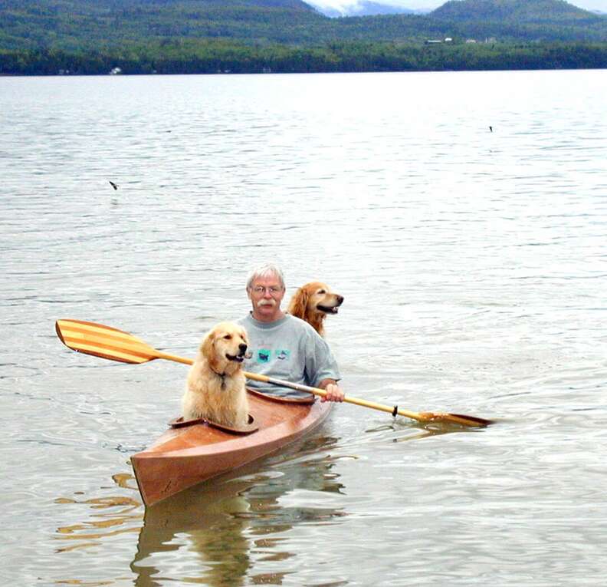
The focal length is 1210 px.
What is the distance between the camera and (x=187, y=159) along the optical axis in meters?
45.1

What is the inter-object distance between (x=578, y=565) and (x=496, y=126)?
2317 inches

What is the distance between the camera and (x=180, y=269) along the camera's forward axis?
2028 centimetres

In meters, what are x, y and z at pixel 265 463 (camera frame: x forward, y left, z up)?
(10.10, 0.32, -1.42)

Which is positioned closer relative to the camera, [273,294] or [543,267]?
[273,294]

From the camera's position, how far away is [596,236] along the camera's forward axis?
2369 centimetres

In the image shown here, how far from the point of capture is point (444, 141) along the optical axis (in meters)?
55.3

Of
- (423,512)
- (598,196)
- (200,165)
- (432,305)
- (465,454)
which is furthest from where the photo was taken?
(200,165)

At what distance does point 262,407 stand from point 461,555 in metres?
2.76

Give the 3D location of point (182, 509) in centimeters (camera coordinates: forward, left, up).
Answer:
(907, 91, -161)

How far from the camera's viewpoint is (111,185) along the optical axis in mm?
34938

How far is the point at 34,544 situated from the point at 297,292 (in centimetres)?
434

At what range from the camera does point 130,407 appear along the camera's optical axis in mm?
12188

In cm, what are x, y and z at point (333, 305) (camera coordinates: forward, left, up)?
(1163, -28, -12)

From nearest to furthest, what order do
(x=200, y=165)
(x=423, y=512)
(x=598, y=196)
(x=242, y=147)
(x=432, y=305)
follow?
(x=423, y=512) < (x=432, y=305) < (x=598, y=196) < (x=200, y=165) < (x=242, y=147)

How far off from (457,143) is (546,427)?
43692 mm

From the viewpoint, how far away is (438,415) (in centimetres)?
1124

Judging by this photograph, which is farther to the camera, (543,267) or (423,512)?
(543,267)

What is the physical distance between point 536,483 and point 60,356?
6.75 meters

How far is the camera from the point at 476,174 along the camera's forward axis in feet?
127

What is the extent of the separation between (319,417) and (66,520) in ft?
9.39

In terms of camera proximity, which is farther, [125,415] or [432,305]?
[432,305]

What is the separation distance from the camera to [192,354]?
562 inches
